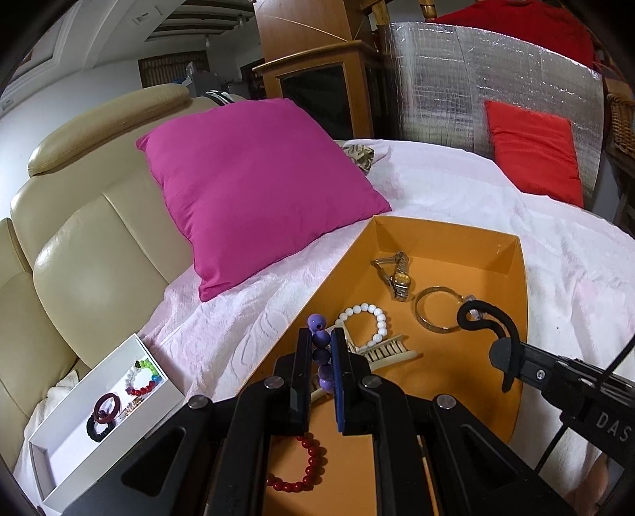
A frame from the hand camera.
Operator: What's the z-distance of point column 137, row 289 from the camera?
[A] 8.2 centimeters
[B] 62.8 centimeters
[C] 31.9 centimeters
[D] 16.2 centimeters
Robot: C
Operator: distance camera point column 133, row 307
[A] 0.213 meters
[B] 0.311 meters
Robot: B
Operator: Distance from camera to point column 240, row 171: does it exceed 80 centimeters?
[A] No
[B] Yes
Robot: A
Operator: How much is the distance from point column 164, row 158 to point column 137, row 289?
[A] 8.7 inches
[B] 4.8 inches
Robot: A
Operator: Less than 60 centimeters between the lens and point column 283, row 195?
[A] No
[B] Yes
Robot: B
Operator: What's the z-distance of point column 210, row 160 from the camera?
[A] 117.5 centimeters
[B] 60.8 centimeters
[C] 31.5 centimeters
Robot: C
